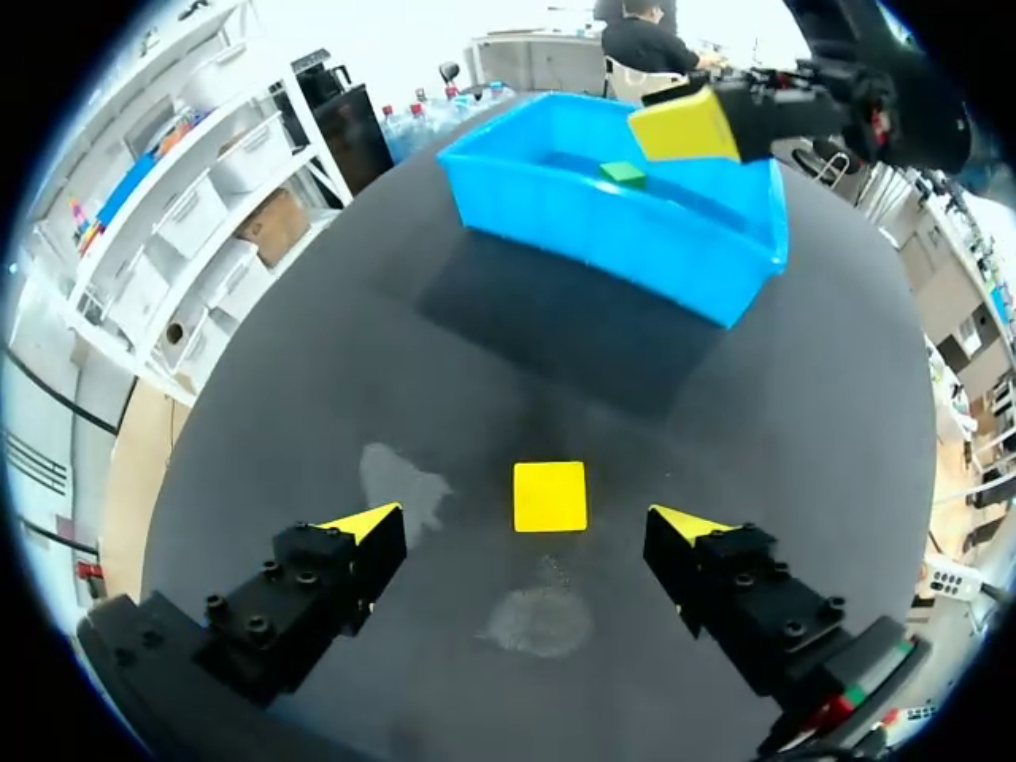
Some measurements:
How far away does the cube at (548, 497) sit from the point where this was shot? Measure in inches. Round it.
Approximately 5 in.

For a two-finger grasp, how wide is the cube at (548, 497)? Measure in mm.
It's about 31 mm across.

